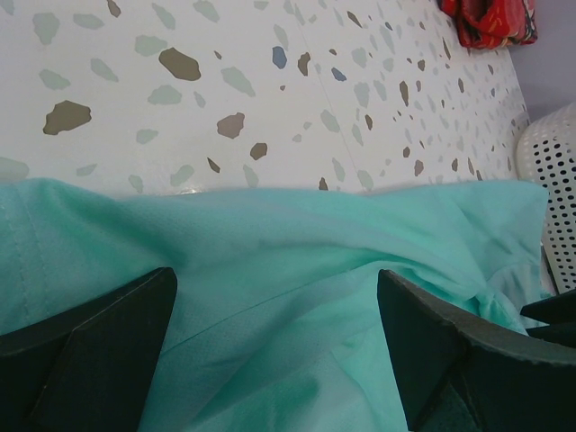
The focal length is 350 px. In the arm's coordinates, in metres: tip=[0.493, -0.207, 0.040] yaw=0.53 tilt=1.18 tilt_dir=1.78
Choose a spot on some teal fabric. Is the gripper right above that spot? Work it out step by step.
Teal fabric: at (274, 344)
Where the gripper would land: (244, 279)
Error right in the picture ≈ 0.018 m
Error up in the picture ≈ -0.030 m
Picture right, in the arm's axes = (cos(yaw), sin(yaw)) = (cos(0.53), sin(0.53)) = (0.863, 0.506)
Picture up, in the arm's axes = (-sin(yaw), cos(yaw)) = (-0.506, 0.863)
Move = error right × picture right + error up × picture up = 0.018 × (0.863, 0.506) + (-0.030) × (-0.506, 0.863) = (0.031, -0.017) m
New position = tip + move = (0.493, -0.207) + (0.031, -0.017) = (0.524, -0.224) m
Distance to move = √(0.031² + (-0.017)²) = 0.035 m
Lined up (within 0.02 m)? 0.035 ≥ 0.02, so no
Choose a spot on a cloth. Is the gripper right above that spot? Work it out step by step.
Cloth: at (490, 24)
Where the gripper would land: (244, 279)
Error right in the picture ≈ 0.315 m
Error up in the picture ≈ 0.310 m
Picture right, in the arm's axes = (cos(yaw), sin(yaw)) = (cos(0.53), sin(0.53)) = (0.863, 0.506)
Picture up, in the arm's axes = (-sin(yaw), cos(yaw)) = (-0.506, 0.863)
Move = error right × picture right + error up × picture up = 0.315 × (0.863, 0.506) + 0.310 × (-0.506, 0.863) = (0.115, 0.427) m
New position = tip + move = (0.493, -0.207) + (0.115, 0.427) = (0.608, 0.220) m
Distance to move = √(0.115² + 0.427²) = 0.442 m
Lined up (within 0.02 m)? 0.442 ≥ 0.02, so no
